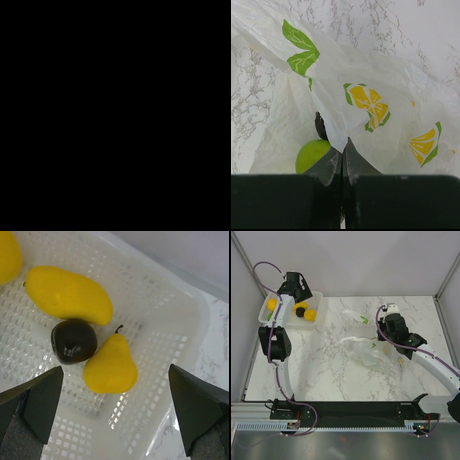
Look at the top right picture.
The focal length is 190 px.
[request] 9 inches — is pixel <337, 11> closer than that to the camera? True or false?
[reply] False
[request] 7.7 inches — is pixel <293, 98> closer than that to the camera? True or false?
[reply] False
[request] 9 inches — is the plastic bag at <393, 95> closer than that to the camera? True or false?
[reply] False
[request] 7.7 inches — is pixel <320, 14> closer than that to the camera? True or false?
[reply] False
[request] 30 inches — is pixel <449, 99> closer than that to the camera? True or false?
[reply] True
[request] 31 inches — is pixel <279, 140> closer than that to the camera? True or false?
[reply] True
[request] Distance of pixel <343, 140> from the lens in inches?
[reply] 5.3 inches
